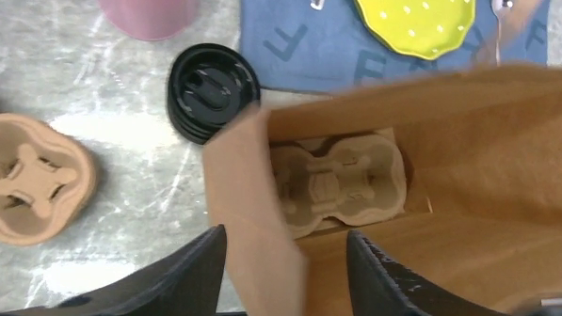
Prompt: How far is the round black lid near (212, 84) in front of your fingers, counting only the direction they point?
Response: 23.3 cm from the fingertips.

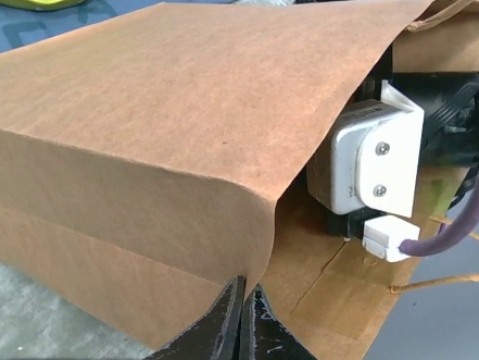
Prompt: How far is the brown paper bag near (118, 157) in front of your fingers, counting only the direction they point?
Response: 2.5 cm from the fingertips.

